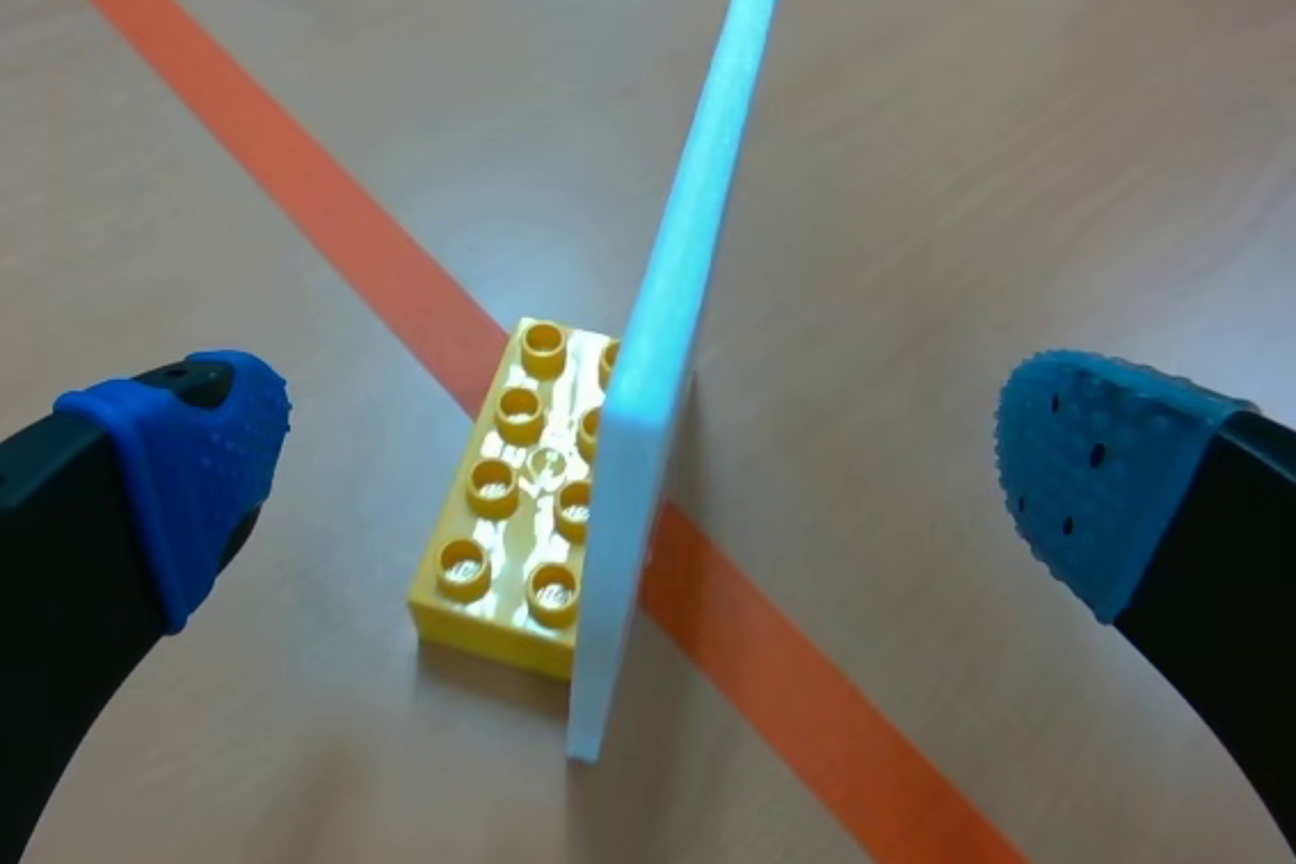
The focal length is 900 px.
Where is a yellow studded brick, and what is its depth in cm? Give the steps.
Pixel: (506, 522)
Edges: (486, 658), (536, 321)
Span in pixels = √((536 - 486)² + (658 - 321)²) = 341 px
Real span ≈ 6.5 cm
Distance from the camera = focal length × real span / span in pixels = 900 × 6.5 / 341 = 17.2 cm
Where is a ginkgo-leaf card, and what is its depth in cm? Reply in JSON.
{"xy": [684, 314], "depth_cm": 8.4}
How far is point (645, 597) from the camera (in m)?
0.172
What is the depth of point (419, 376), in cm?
19.5
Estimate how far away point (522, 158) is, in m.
0.235
